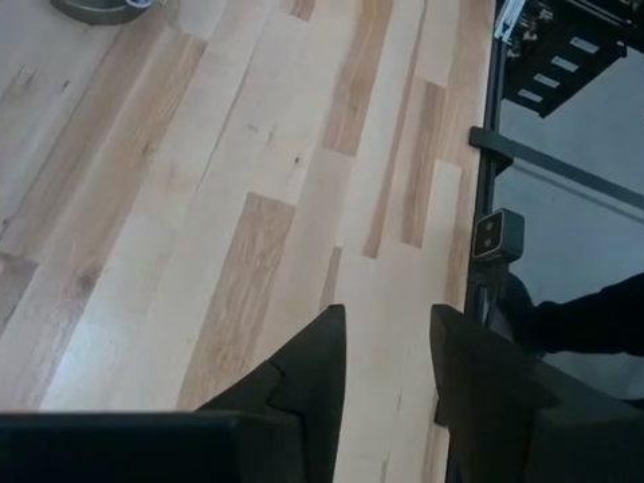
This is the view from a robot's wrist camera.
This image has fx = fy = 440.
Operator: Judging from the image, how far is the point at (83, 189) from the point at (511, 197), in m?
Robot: 1.506 meters
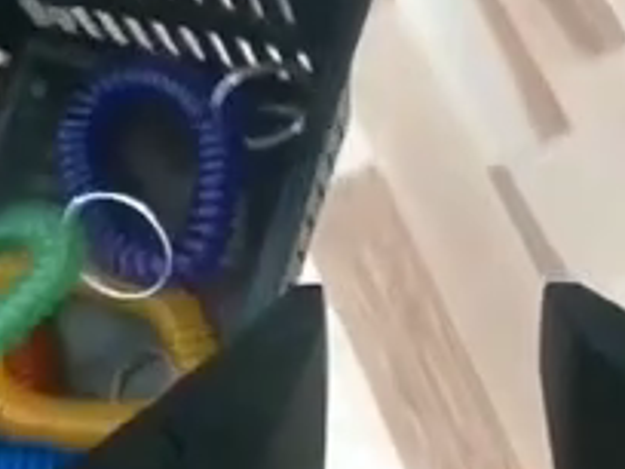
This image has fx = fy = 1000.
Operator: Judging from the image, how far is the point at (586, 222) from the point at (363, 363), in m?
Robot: 0.119 meters
